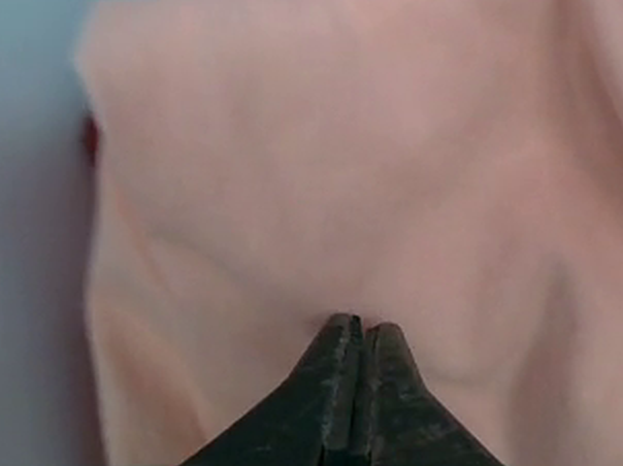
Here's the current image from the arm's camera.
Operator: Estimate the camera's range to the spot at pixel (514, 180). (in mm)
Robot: 145 mm
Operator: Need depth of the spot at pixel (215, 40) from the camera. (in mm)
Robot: 141 mm
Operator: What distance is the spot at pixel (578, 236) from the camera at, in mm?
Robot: 143 mm
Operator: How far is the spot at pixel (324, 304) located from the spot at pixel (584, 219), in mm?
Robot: 50 mm
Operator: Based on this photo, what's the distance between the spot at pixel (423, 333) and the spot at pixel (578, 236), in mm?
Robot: 33 mm
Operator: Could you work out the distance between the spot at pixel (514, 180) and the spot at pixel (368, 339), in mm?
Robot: 41 mm
